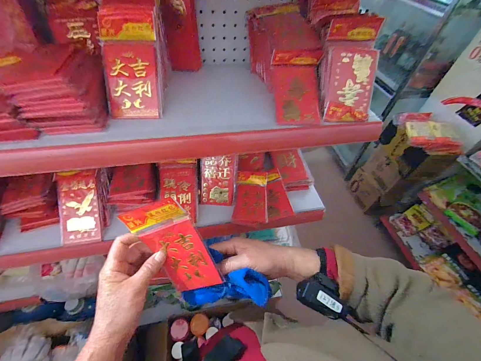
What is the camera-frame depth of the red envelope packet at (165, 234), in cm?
31.6
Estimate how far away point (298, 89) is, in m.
0.39
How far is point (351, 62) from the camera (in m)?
0.38
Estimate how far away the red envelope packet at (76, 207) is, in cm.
54.2
